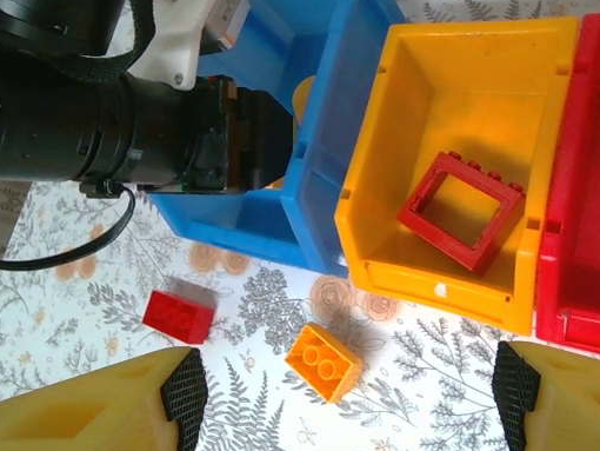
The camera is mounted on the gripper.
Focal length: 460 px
Q: On the horizontal interval spanning the centers of the red brick seen at <178, 316> and the red frame lego seen at <461, 209>, which end, right or left, is the red frame lego seen at <461, 209> at?
A: Right.
Q: Compared with panning left, does panning the camera right carry more or less chance of the red brick seen at <178, 316> blocking the middle of the view?
A: Less.
Q: Which way should I push the orange lego seen at <326, 360> to get it farther from the red frame lego seen at <461, 209>: left or right, from the camera's view?
A: Left.
